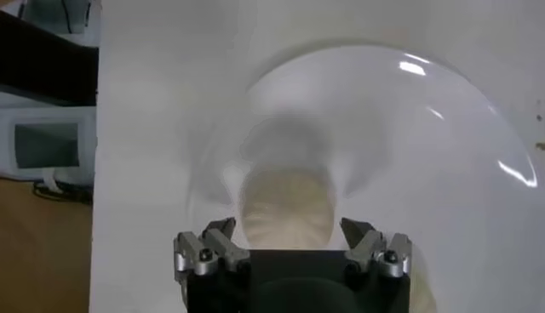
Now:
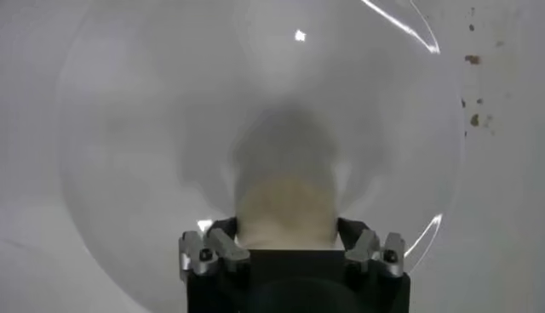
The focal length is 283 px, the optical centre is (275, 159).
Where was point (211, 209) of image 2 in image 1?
hidden
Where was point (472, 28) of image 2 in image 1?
[539, 118]
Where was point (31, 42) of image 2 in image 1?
[165, 135]
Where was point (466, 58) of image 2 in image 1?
[537, 145]
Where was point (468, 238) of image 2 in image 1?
out of view
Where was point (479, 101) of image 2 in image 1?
out of view
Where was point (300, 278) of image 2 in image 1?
on the gripper
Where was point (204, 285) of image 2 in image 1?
on the gripper
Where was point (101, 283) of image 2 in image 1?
out of view
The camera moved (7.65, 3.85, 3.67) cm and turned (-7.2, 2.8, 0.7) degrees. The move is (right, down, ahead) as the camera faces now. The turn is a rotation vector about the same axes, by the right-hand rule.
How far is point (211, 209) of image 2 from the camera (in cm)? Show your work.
Same point in image 1: hidden, so can't triangulate
Estimated depth ≈ 25.4 cm
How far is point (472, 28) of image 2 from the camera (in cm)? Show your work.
Same point in image 1: (539, 118)
Lens distortion: small
Without the rotation = (539, 118) rotated by (7.2, -2.8, -0.7) degrees = (520, 80)
Shift in y = 80 − 28 = 52 px
Pixels from centre = 80 − 159 = -79 px
Depth = (focal length × move down − pixels from centre × move ahead) ÷ shift = (283 × 3.85 − (-79) × 3.67) ÷ 52 = (1089.55 − (-289.93)) ÷ 52 = 1379.48 ÷ 52 = 26.5 cm
